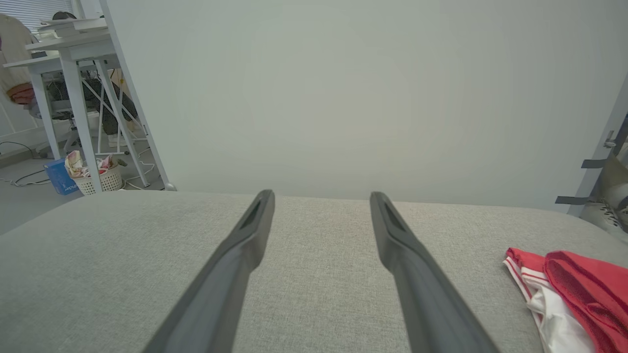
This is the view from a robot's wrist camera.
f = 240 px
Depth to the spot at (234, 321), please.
2.7 inches
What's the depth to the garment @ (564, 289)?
8.6 inches
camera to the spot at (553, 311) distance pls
8.0 inches
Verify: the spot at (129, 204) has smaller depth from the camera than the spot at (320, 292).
No
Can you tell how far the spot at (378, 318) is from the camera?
9.1 inches
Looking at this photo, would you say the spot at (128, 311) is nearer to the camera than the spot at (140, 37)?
Yes
